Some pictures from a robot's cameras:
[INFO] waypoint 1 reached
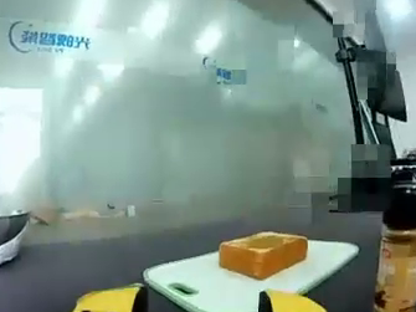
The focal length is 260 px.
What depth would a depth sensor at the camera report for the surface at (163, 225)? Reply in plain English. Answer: 73.7 centimetres or so.
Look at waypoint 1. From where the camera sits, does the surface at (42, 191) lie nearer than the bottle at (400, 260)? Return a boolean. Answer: false
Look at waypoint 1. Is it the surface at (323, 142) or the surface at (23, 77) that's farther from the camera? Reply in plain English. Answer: The surface at (323, 142) is deeper.
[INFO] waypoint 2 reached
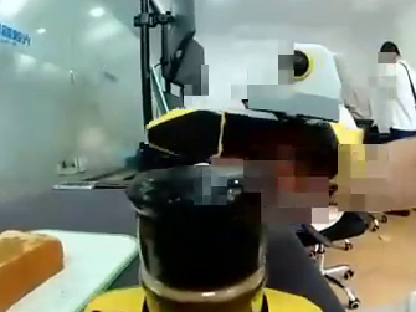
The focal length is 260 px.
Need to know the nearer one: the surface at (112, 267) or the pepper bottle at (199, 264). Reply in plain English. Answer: The pepper bottle at (199, 264) is in front.
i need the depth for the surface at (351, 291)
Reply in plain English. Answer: I'd say 105.5 centimetres.
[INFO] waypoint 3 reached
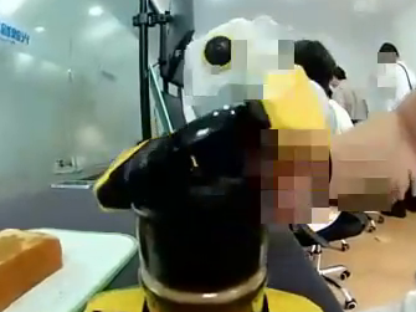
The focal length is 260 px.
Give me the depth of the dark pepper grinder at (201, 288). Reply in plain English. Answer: It's 6.7 centimetres away.
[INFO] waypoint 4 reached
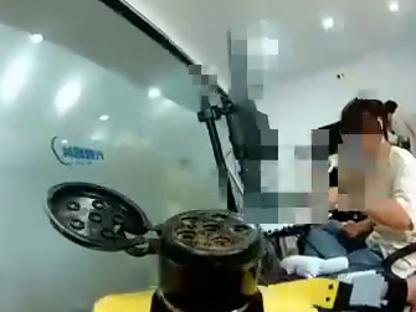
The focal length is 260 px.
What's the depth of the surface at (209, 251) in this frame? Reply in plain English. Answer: It's roughly 7.7 centimetres from the lens.
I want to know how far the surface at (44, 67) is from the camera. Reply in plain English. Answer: Depth: 74.3 centimetres.
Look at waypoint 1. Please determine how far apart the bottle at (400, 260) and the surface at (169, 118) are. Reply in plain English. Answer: It's about 72.5 centimetres.
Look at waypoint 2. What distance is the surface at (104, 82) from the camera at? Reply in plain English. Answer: 134.4 centimetres.
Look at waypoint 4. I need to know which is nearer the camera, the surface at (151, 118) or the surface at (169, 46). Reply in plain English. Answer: The surface at (151, 118) is closest.
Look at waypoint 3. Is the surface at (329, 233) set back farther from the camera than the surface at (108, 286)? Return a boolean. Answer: true
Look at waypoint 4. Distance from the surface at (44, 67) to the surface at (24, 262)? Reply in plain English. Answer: Roughly 63.4 centimetres.
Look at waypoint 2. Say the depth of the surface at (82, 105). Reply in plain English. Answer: The depth is 111.4 centimetres.
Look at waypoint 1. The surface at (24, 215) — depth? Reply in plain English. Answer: 32.2 centimetres from the camera.
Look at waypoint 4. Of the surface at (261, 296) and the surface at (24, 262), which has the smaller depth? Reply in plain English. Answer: The surface at (261, 296) is closer to the camera.
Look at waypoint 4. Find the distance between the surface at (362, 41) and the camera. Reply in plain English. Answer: I'd estimate 232.8 centimetres.
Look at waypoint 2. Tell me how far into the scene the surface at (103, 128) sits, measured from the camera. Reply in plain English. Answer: That's 132.7 centimetres.
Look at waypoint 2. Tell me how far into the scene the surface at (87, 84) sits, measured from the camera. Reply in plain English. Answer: 115.4 centimetres or so.
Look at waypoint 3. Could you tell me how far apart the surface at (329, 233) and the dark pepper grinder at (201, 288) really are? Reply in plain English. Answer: Looks like 118.3 centimetres.
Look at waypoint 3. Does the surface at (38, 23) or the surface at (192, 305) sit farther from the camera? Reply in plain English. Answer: The surface at (38, 23), by depth.
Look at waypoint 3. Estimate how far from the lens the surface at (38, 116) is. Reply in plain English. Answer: Its depth is about 80.0 centimetres.
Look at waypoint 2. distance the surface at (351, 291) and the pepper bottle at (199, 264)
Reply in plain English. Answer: Approximately 139.5 centimetres.
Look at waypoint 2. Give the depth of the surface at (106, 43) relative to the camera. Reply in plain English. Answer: It's roughly 134.9 centimetres from the lens.
